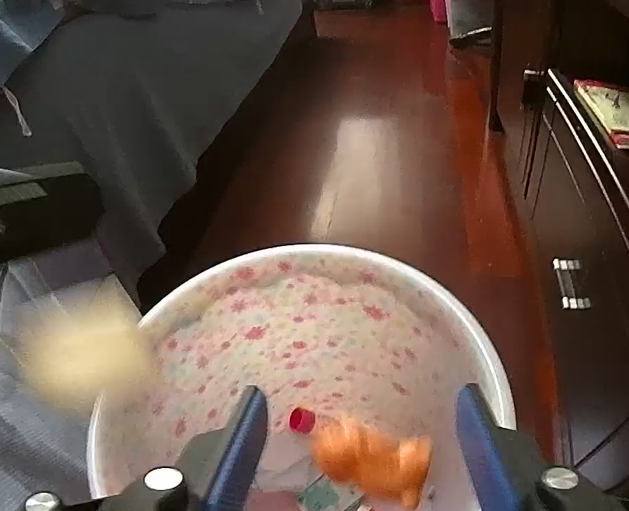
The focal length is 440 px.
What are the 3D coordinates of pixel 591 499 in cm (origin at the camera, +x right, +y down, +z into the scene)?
(5.1, 4.5, 5.8)

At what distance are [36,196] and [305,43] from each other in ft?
6.179

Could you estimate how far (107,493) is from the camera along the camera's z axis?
17.4cm

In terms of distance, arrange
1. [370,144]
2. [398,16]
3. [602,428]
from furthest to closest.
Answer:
[398,16] → [370,144] → [602,428]

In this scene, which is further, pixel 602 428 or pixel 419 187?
pixel 419 187

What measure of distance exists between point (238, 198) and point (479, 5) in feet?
4.017

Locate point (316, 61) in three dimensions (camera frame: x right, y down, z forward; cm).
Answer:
(-0.7, -78.0, 161.6)

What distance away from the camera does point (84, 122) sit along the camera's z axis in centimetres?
53.7

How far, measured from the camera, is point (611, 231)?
0.367 meters

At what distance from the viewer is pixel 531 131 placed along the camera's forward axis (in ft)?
2.239

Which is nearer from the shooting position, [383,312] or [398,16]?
[383,312]

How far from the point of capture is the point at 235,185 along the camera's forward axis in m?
1.089

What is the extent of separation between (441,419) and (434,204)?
0.714 m

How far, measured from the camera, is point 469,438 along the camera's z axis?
0.097 metres

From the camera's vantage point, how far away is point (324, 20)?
2.066 metres

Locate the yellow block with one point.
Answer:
[84,356]

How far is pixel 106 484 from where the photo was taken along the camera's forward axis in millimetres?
177

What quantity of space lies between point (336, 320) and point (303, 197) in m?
0.741
